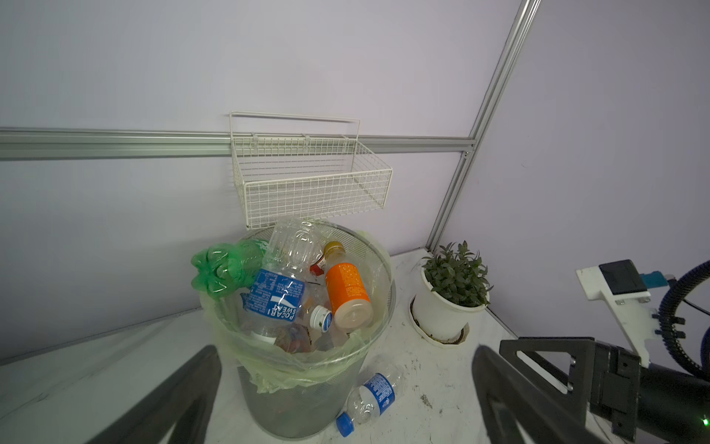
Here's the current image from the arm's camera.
Question: How far away does the pale green bag @ x=292, y=369 sit from the point where this was shot? Give it in centimeters. Reply in plain English.
Answer: 26.8 cm or so.

Question: In the actual world, pixel x=624, y=81 is how far from pixel x=129, y=298? Give it in centimeters. Reply in plain English.
Answer: roughly 111.3 cm

Question: What is the depth value of pixel x=223, y=53? Give it in centimeters. Reply in plain English.
Answer: The camera is 39.5 cm from pixel x=223, y=53.

Question: Tell me the distance between the camera and pixel x=227, y=34. Give it in centimeters. Reply in plain English.
Answer: About 38.4 cm.

Question: Estimate the camera's range to pixel x=483, y=338. Give it in centimeters. Reply in plain English.
Answer: Maybe 68.1 cm.

Question: Which of pixel x=269, y=20 and pixel x=129, y=298 is the camera farther from? Reply in plain English.
Answer: Pixel x=129, y=298 is farther.

